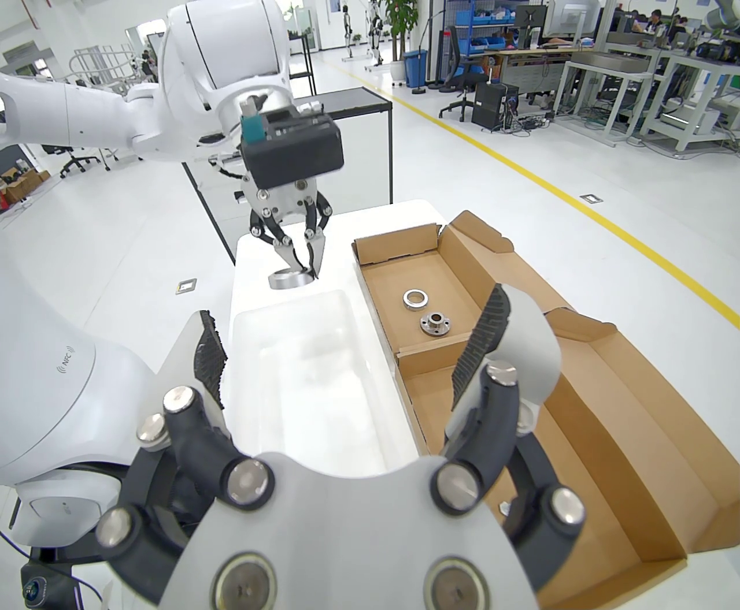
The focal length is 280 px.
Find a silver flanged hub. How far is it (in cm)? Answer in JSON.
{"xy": [435, 324], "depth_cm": 51.9}
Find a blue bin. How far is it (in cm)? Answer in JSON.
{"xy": [414, 66], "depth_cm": 446.0}
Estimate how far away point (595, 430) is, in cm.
33.2
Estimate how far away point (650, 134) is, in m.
2.649
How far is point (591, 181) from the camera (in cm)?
216.0
